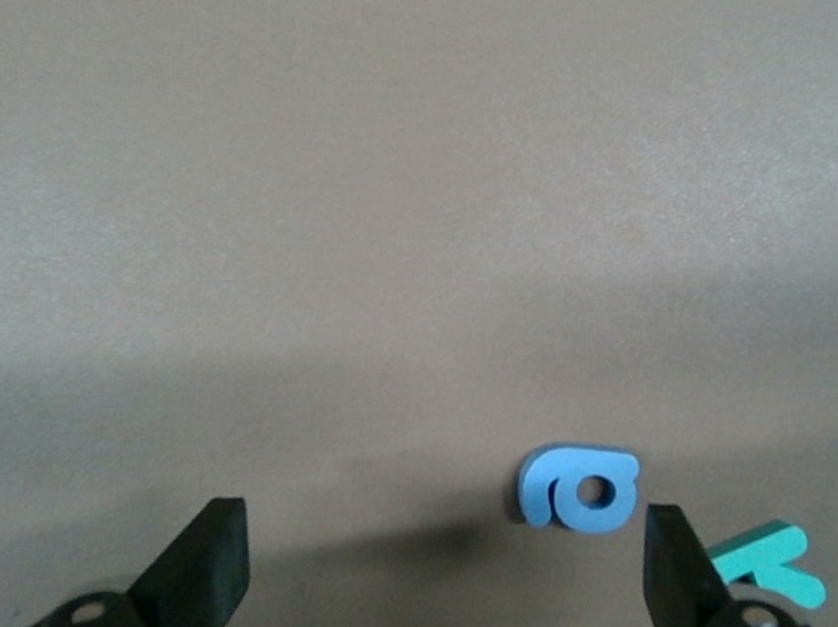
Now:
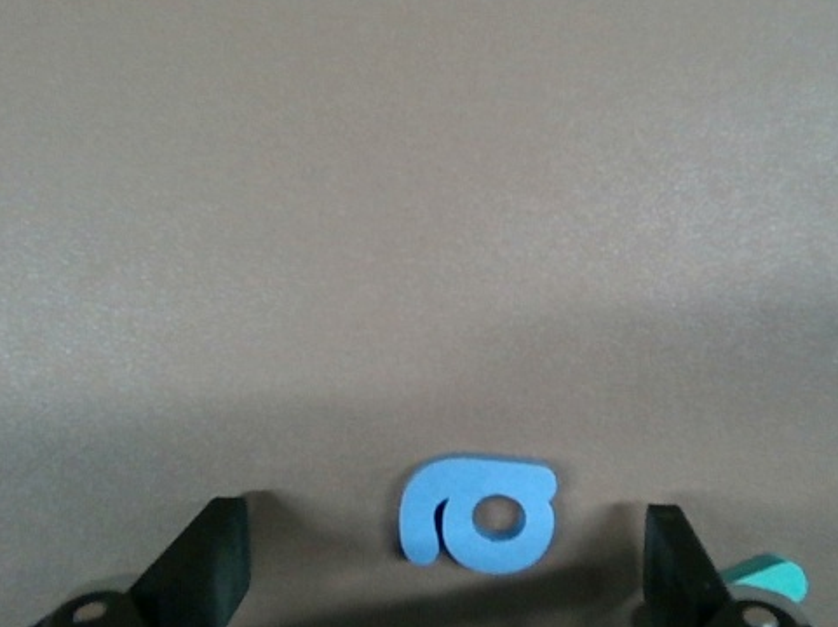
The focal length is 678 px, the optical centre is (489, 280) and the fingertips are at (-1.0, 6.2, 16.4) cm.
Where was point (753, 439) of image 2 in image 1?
[769, 407]
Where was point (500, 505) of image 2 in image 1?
[596, 483]
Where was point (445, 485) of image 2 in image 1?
[556, 468]
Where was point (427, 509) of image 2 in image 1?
[543, 486]
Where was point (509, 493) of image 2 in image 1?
[604, 474]
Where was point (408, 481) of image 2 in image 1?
[526, 465]
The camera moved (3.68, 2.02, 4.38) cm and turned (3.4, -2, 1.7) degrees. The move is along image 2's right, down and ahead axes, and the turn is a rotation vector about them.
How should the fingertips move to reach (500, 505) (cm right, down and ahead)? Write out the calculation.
Match in image 1: (596, 483)
Lens distortion: small
With the camera's turn undone = (596, 483) rotated by (-3.4, 2, -1.7) degrees = (630, 525)
Parallax in x = 630 - 500 = 130 px
Pixels from centre = 630 - 489 = 141 px
Depth = (focal length × move right - pixels from centre × move ahead) / parallax = (678 × 3.68 - 141 × 4.38) / 130 = (2495.04 - 617.58) / 130 = 1877.46 / 130 = 14.4 cm
Right of the camera = (x - centre x) × depth / focal length = (500 - 489) × 14.4 / 678 = 0.2 cm
Down from the camera = (y - centre y) × depth / focal length = (505 - 280) × 14.4 / 678 = 4.8 cm
Offset = (right, down, depth) - fingertips = (0.2, 4.8, 14.4) - (-1.0, 6.2, 16.4) = (1.2, -1.4, -2.0) cm
Between the fingers? maybe
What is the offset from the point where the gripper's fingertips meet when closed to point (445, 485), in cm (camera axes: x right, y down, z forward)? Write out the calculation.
Match in image 1: (556, 468)
Lens distortion: small
With the camera's turn undone = (556, 468) rotated by (-3.4, 2, -1.7) degrees = (588, 511)
Parallax in x = 588 - 445 = 143 px
Pixels from centre = 588 - 489 = 99 px
Depth = (focal length × move right - pixels from centre × move ahead) / parallax = (678 × 3.68 - 99 × 4.38) / 143 = (2495.04 - 433.62) / 143 = 2061.42 / 143 = 14.4 cm
Right of the camera = (x - centre x) × depth / focal length = (445 - 489) × 14.4 / 678 = -0.9 cm
Down from the camera = (y - centre y) × depth / focal length = (485 - 280) × 14.4 / 678 = 4.4 cm
Offset = (right, down, depth) - fingertips = (-0.9, 4.4, 14.4) - (-1.0, 6.2, 16.4) = (0.1, -1.8, -2.0) cm
Between the fingers? no
